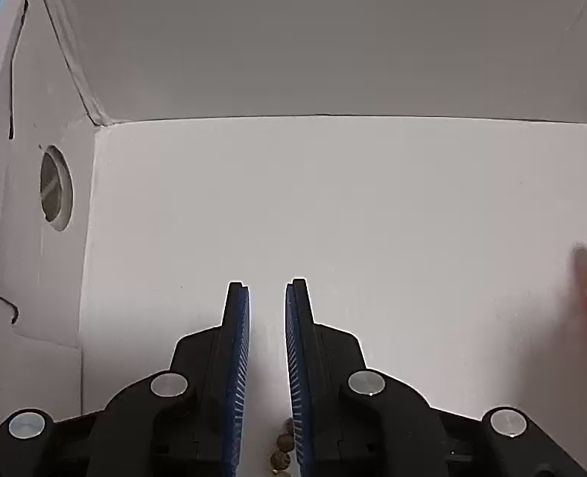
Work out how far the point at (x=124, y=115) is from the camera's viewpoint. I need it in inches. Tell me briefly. Somewhere near 8.4 inches.
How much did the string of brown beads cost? I can't tell from the photo what the brown beads cost.
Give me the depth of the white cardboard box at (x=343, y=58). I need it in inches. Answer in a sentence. The depth is 7.7 inches.
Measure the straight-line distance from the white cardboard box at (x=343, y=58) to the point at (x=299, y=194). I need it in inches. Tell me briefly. Somewhere around 2.6 inches.
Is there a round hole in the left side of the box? Yes, there is a round hole in the left side.
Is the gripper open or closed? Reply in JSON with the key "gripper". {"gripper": "open"}
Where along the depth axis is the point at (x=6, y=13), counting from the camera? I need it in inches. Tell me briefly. Roughly 4.1 inches from the viewpoint.
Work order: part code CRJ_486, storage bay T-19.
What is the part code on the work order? CRJ_486
